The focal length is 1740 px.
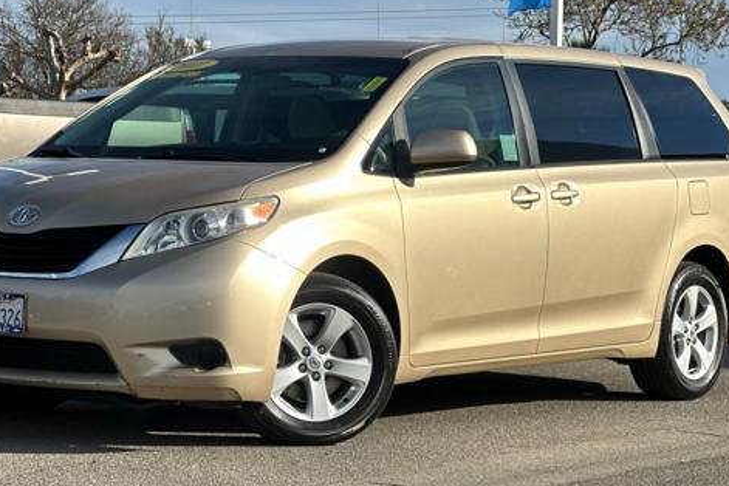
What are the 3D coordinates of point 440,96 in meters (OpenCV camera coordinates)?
(0.35, -0.68, 8.07)

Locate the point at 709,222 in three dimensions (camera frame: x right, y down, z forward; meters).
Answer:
(1.84, -0.11, 9.36)

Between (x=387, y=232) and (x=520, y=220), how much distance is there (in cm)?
93

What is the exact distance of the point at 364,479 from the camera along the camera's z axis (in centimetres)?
661

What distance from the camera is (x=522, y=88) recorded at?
8496 mm

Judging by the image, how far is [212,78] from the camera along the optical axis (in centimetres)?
824

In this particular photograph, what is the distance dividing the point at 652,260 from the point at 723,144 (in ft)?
4.00

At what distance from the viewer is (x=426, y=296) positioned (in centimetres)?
766

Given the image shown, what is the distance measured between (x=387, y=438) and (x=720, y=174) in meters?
2.94

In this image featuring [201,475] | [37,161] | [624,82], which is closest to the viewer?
[201,475]

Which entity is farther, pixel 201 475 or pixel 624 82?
pixel 624 82

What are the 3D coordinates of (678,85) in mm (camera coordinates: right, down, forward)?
(1752, -876, 9767)

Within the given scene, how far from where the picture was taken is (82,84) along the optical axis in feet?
185

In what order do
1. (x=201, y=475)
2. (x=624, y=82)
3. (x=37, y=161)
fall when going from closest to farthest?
1. (x=201, y=475)
2. (x=37, y=161)
3. (x=624, y=82)

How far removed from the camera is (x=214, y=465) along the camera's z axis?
6758mm

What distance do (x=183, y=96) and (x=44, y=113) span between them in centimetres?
146

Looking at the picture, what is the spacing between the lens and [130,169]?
7.28m

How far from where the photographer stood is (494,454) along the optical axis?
24.0 feet

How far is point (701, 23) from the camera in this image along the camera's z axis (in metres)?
57.6

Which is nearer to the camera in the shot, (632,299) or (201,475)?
(201,475)

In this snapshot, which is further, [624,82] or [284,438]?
[624,82]

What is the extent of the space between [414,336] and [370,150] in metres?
0.83

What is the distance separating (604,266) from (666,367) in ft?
2.78
